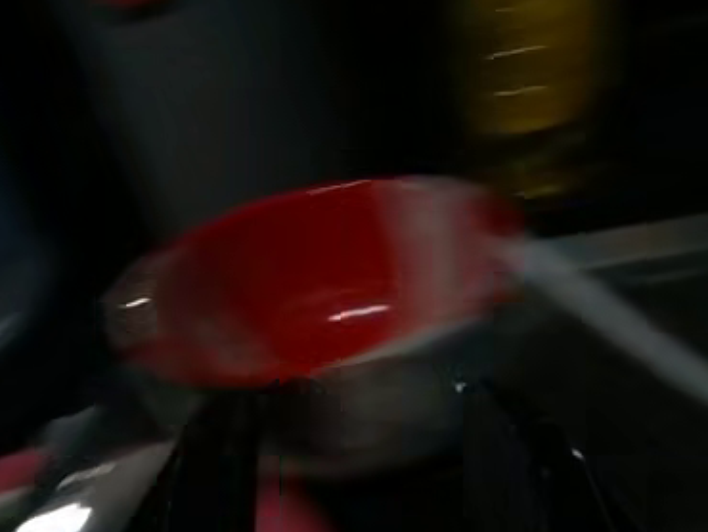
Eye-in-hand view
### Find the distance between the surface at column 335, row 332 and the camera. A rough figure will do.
0.30 metres

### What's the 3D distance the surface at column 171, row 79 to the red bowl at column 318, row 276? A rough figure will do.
0.11 metres

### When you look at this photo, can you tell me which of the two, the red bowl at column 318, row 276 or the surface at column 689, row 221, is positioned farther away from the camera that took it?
The surface at column 689, row 221

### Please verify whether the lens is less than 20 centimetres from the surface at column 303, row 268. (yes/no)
No

